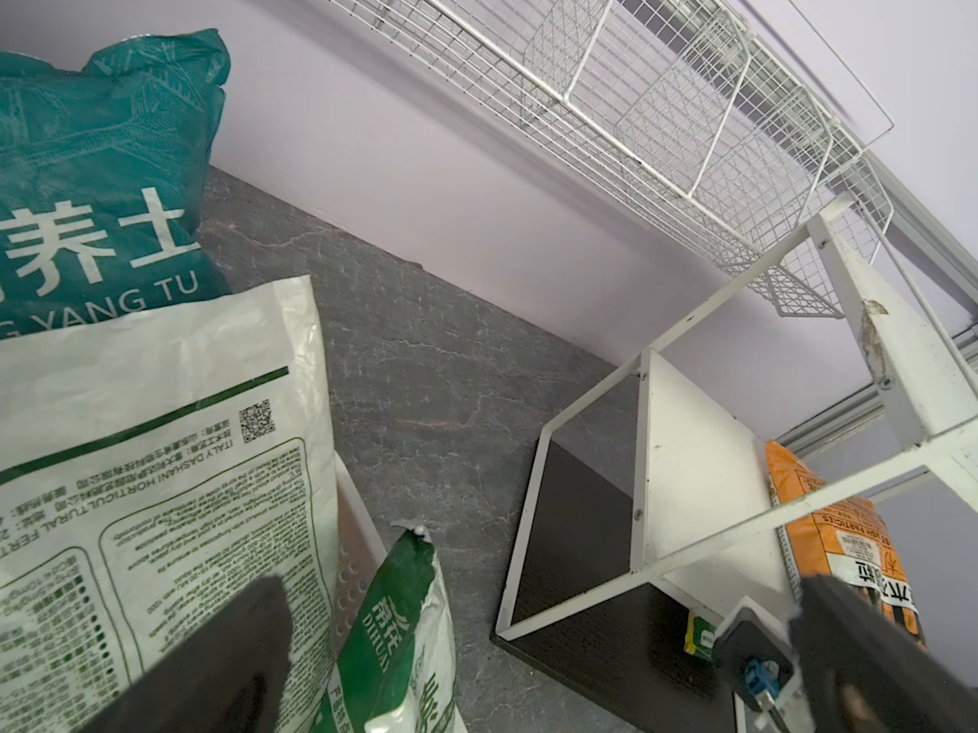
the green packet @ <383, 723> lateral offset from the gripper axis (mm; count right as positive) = -55
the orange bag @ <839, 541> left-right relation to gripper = right
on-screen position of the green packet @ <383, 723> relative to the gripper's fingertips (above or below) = below
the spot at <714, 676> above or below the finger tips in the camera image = below
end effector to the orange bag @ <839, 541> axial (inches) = 8.8
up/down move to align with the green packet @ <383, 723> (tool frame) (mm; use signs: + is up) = -120
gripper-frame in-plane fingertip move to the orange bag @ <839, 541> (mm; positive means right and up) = (234, -248)
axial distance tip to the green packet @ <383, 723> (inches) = 1.6
